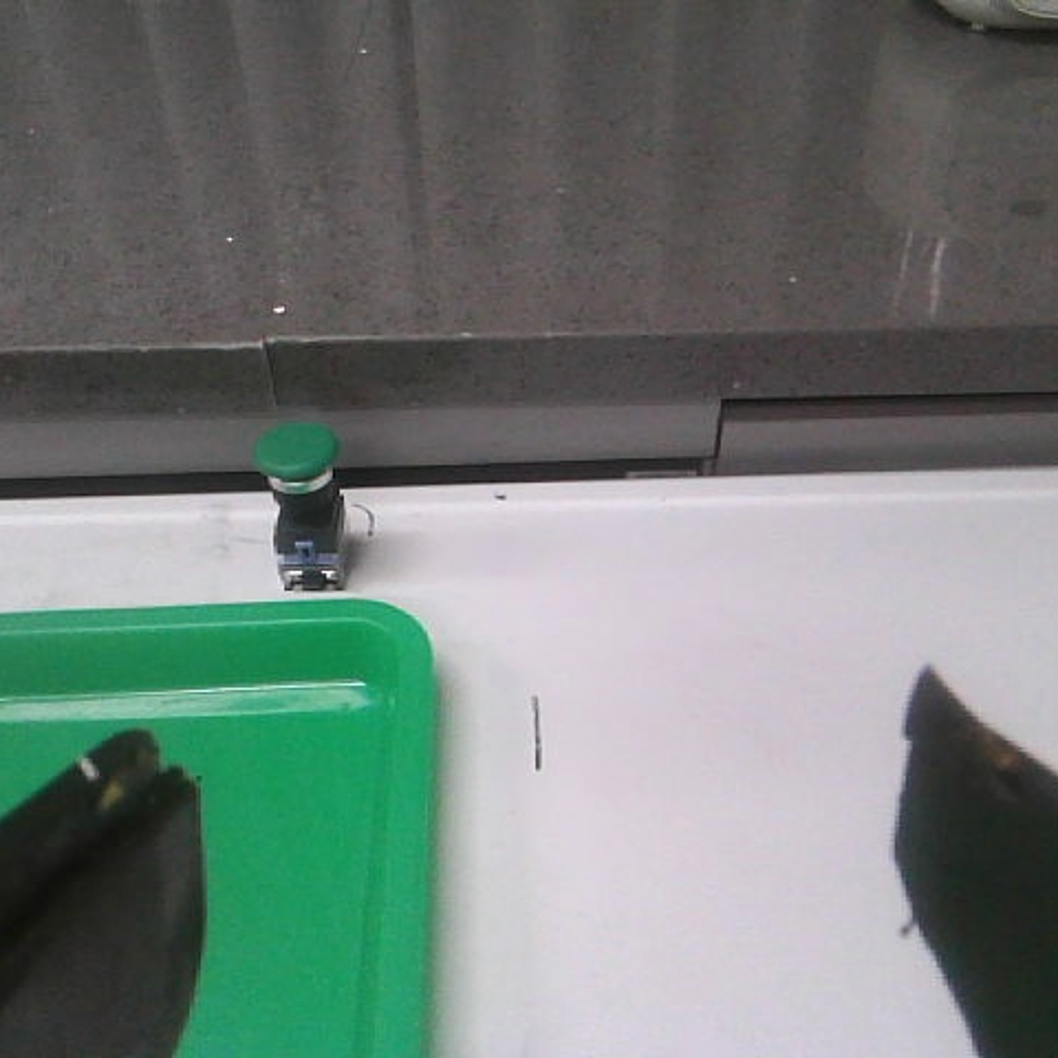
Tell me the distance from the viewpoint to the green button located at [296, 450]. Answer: 48cm.
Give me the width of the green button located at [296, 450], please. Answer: 3cm.
